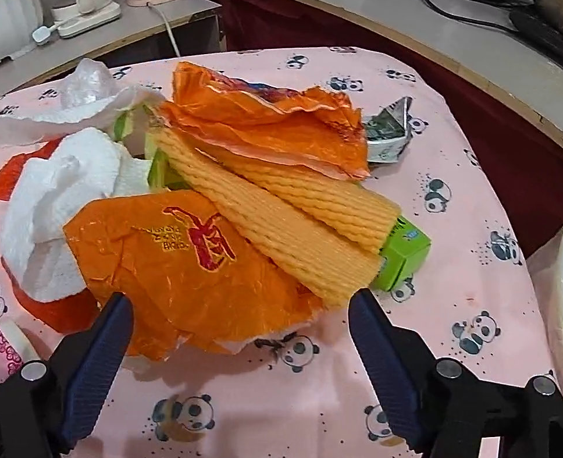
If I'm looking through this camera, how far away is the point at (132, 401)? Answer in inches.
The depth is 7.0 inches.
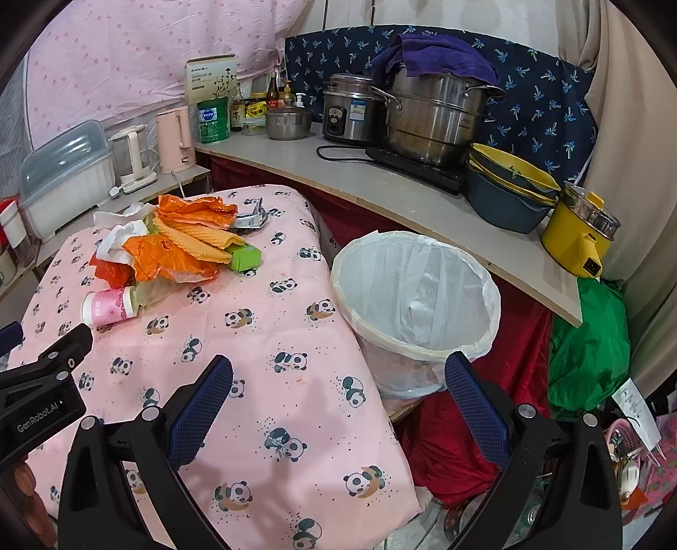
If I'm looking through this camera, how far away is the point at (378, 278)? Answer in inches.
The depth is 19.1 inches.
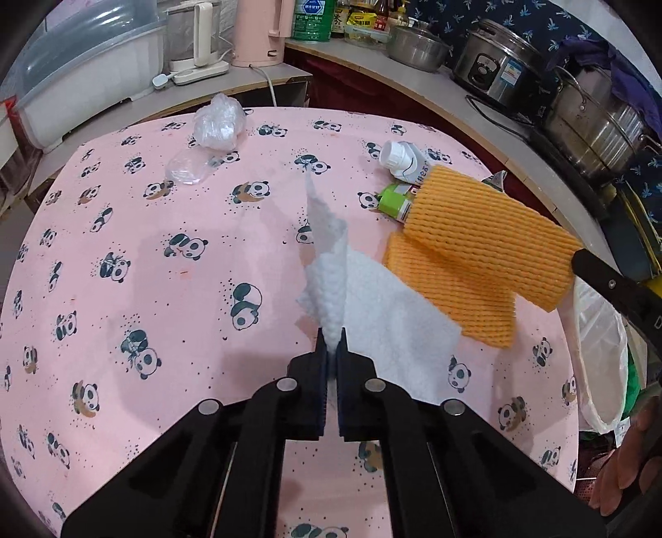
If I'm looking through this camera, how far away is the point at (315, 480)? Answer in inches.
The depth is 4.4 inches.
